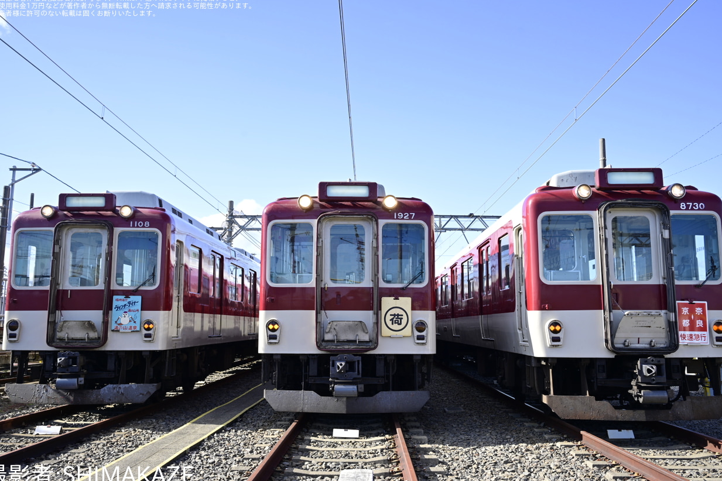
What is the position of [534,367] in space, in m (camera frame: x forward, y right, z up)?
(8.38, 2.34, -1.71)

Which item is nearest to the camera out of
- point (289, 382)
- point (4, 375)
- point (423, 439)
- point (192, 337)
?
point (423, 439)

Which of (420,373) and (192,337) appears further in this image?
(192,337)

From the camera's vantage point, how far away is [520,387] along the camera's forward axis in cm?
970

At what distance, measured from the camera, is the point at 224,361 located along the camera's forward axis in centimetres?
1500

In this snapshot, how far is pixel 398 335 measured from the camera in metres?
8.35

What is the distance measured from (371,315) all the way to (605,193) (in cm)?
344

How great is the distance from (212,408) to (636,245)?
695cm

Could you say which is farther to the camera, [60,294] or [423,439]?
[60,294]

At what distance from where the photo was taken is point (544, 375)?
325 inches

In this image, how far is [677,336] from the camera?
755 centimetres

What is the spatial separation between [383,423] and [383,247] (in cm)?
242

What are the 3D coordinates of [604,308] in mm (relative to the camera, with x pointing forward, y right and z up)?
(7730, 3022, -846)

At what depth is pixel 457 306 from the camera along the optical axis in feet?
49.0

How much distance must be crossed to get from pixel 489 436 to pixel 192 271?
5949mm

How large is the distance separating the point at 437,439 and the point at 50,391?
551cm

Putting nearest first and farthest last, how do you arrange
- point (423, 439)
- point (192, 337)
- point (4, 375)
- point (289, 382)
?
1. point (423, 439)
2. point (289, 382)
3. point (192, 337)
4. point (4, 375)

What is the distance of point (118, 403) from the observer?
9.26 m

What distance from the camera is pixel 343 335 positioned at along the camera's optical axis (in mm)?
8322

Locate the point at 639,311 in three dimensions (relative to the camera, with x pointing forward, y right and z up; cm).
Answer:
(775, 347, -88)

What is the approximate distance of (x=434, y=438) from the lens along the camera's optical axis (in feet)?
25.3

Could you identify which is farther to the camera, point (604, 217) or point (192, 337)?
point (192, 337)

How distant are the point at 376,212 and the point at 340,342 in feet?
6.00
